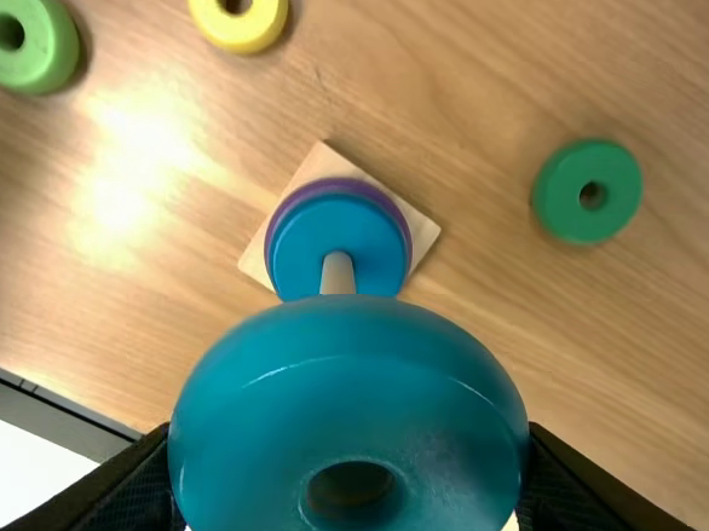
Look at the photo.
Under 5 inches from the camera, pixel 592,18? Nope.
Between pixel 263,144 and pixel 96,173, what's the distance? 3.8 inches.
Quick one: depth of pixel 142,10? 9.6 inches.
